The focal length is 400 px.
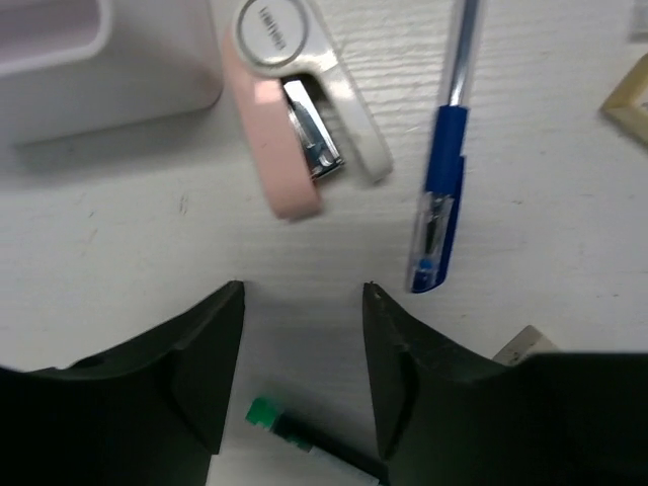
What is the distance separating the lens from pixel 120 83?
0.319 ft

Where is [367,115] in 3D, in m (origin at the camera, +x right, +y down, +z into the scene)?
(0.017, -0.044, 0.133)

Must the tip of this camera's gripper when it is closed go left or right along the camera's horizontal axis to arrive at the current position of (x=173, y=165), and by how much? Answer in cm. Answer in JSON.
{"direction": "left", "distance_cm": 4.9}

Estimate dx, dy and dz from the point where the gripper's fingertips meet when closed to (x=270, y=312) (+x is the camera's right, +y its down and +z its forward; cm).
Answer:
(-1.3, 0.9, 0.8)

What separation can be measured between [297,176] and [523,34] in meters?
0.090

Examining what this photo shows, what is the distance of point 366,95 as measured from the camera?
14.1cm

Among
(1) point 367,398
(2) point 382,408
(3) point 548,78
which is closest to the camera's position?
(2) point 382,408

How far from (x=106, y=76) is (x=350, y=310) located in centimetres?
10.9

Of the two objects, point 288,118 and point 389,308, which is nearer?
point 389,308

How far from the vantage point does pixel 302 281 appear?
0.154 meters

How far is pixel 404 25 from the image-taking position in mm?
135

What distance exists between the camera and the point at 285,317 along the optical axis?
0.157 m

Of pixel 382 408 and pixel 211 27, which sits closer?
pixel 382 408

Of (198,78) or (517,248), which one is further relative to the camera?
(517,248)

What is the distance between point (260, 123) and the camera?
0.454ft

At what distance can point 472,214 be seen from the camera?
0.144 metres

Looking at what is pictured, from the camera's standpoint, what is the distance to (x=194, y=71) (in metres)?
0.117

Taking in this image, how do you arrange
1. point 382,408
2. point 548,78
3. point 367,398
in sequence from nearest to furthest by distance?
1. point 382,408
2. point 548,78
3. point 367,398

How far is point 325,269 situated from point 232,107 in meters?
0.069

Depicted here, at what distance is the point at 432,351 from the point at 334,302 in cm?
7.4

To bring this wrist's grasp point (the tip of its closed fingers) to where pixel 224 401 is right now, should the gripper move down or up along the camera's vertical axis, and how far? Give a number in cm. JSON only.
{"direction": "down", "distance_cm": 3.1}

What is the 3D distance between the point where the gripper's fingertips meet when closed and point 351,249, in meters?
0.024

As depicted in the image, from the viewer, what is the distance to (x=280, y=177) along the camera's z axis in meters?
0.143

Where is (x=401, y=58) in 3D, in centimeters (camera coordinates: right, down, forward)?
(3.0, -6.6, 13.7)

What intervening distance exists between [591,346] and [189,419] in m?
0.146

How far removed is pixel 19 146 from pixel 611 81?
0.715ft

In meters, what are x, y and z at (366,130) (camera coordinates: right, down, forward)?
(0.017, -0.039, 0.134)
